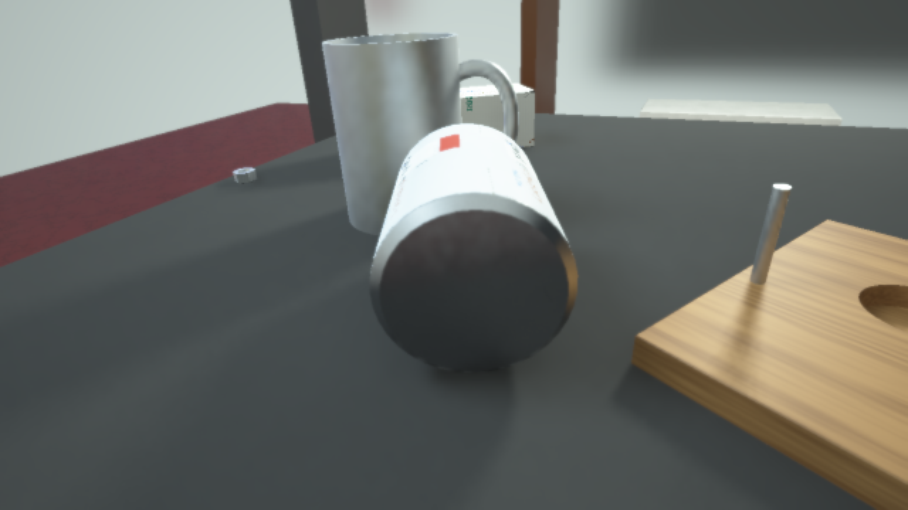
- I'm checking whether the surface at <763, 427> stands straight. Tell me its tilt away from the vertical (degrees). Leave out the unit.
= 0
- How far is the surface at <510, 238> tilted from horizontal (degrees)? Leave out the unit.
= 90
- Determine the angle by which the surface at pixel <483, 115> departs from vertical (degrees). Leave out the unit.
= 0
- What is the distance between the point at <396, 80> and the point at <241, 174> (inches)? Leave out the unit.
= 8.4
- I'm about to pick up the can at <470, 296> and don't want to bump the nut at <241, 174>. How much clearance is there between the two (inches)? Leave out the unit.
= 8.3
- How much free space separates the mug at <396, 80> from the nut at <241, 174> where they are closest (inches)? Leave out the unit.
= 4.9
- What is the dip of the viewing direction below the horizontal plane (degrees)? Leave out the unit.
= 27
